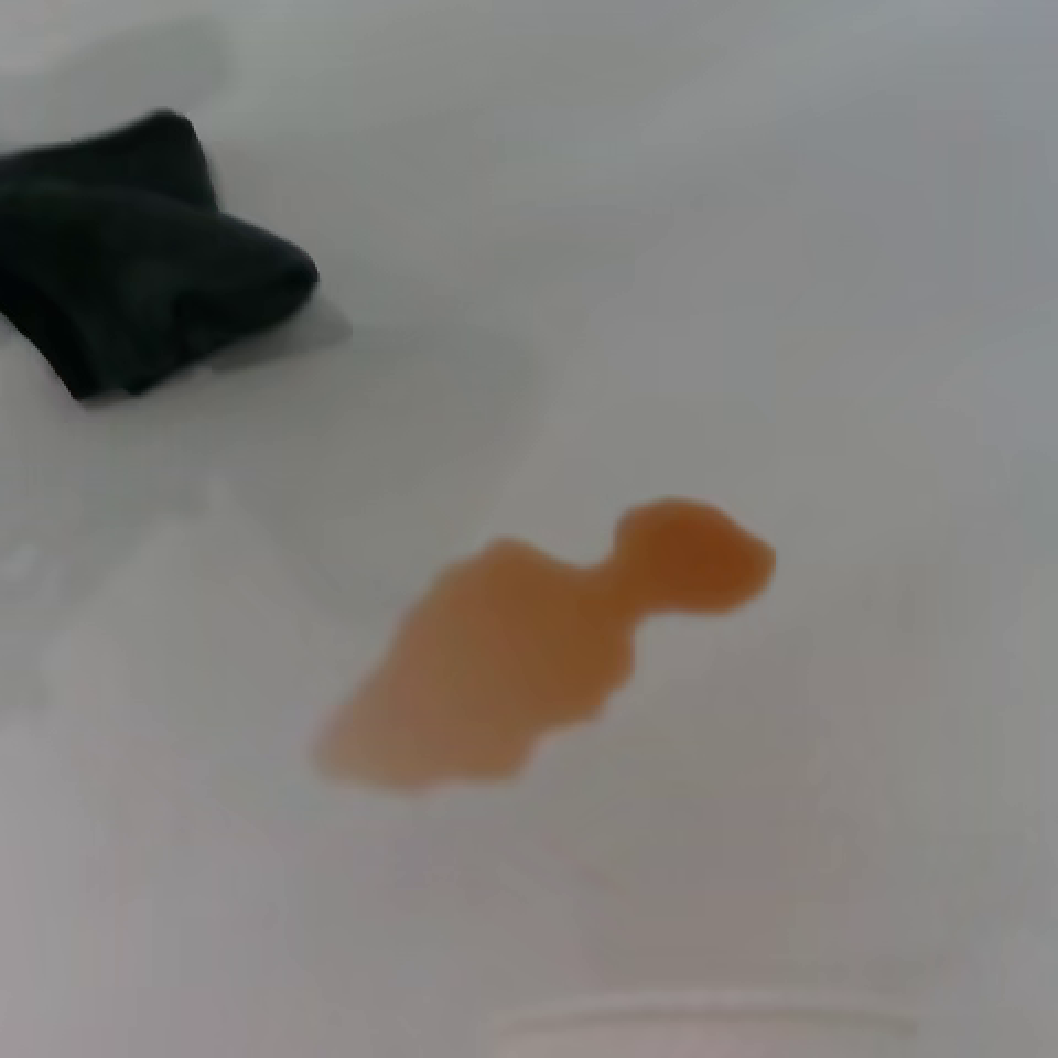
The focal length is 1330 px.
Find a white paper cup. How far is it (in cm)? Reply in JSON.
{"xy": [653, 1023], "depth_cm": 27.4}
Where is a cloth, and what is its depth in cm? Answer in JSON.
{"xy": [100, 241], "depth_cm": 38.9}
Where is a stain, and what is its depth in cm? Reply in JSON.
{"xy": [512, 651], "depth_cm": 32.8}
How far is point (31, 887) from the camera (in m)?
0.303
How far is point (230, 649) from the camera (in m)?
0.336
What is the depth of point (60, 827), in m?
0.311
